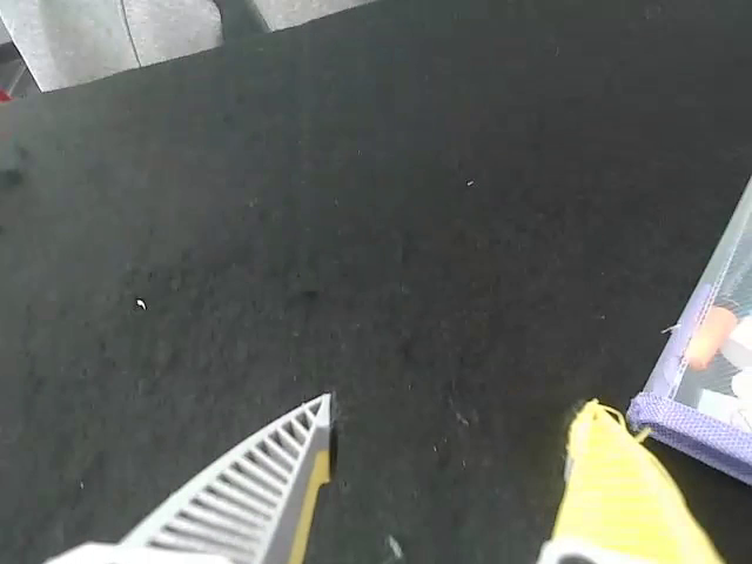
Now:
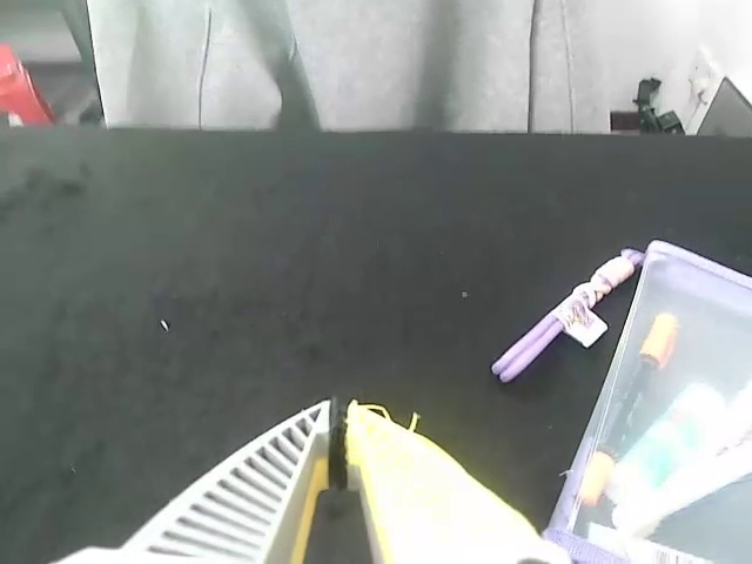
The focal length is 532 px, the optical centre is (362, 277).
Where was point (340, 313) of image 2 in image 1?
[328, 244]
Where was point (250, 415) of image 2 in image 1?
[254, 383]
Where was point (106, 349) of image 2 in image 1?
[87, 347]
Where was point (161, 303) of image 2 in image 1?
[133, 282]
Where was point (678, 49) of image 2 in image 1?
out of view
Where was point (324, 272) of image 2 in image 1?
[301, 200]
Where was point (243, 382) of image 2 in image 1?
[239, 348]
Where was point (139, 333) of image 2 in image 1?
[116, 320]
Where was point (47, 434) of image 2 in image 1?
[49, 452]
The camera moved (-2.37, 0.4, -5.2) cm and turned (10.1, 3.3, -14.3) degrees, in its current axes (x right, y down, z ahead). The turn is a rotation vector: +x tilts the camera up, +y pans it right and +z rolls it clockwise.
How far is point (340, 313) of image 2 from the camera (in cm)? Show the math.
Same point in image 1: (328, 244)
Lens distortion: small
Without the rotation = (328, 244) rotated by (-10.1, -3.3, 14.3) degrees = (295, 326)
Shift in x = 295 - 340 = -45 px
Pixels from centre = 295 - 362 = -67 px
Depth = (focal length * move right - pixels from centre * move ahead) / shift = (532 * (-2.37) - (-67) * (-5.2)) / (-45) = (-1260.84 - 348.4) / (-45) = -1609.24 / (-45) = 35.8 cm
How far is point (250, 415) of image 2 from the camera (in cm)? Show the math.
Same point in image 1: (254, 383)
Lens distortion: small
Without the rotation = (254, 383) rotated by (-10.1, -3.3, 14.3) degrees = (179, 450)
Shift in x = 179 - 250 = -71 px
Pixels from centre = 179 - 362 = -183 px
Depth = (focal length * move right - pixels from centre * move ahead) / shift = (532 * (-2.37) - (-183) * (-5.2)) / (-71) = (-1260.84 - 951.6) / (-71) = -2212.44 / (-71) = 31.2 cm
